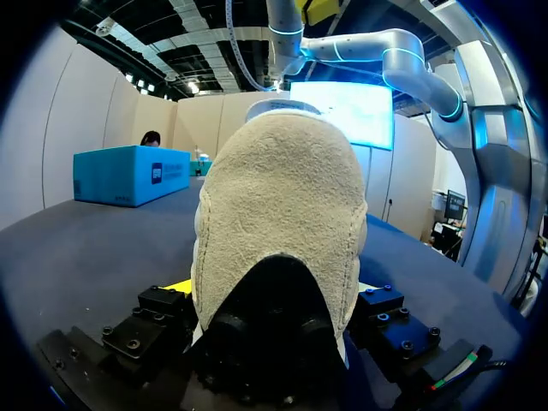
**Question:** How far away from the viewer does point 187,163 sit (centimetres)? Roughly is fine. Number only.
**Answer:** 63

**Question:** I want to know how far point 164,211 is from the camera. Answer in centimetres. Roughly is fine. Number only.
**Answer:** 34

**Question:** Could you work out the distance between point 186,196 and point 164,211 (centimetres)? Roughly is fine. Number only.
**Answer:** 16

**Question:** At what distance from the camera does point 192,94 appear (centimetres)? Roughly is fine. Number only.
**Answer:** 416

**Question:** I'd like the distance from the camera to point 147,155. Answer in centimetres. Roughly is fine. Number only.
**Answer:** 35

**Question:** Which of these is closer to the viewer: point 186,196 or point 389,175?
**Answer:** point 186,196

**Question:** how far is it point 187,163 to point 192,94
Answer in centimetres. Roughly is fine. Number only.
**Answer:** 518

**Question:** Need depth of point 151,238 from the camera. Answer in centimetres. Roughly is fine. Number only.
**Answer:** 21

